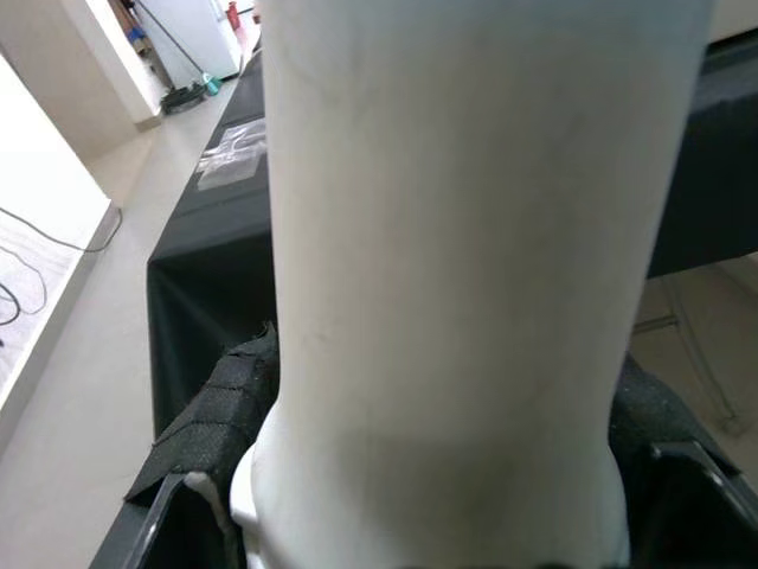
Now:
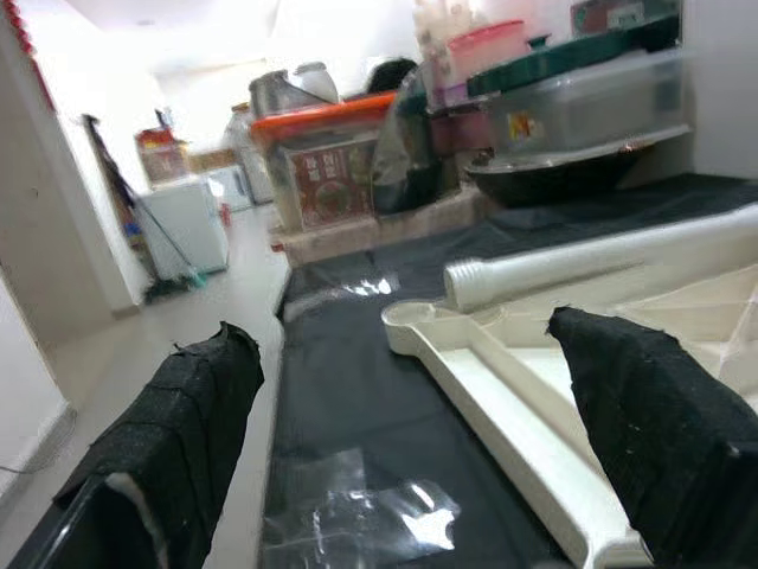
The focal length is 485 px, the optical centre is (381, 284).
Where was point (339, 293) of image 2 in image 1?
hidden
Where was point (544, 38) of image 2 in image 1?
out of view
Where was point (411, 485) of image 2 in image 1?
hidden
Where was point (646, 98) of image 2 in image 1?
out of view
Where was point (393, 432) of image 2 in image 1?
hidden
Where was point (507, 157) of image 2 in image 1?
out of view
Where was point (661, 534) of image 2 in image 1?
on the gripper
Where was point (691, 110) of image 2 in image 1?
out of view
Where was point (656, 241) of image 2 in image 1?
out of view
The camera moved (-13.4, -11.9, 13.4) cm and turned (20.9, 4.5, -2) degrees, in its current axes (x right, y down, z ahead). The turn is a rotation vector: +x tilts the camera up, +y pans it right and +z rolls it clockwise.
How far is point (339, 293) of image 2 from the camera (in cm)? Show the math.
Match in image 1: hidden, so can't triangulate
Depth ≈ 72.8 cm
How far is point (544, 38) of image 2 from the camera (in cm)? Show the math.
Match in image 1: out of view, so can't triangulate
Depth ≈ 101.9 cm
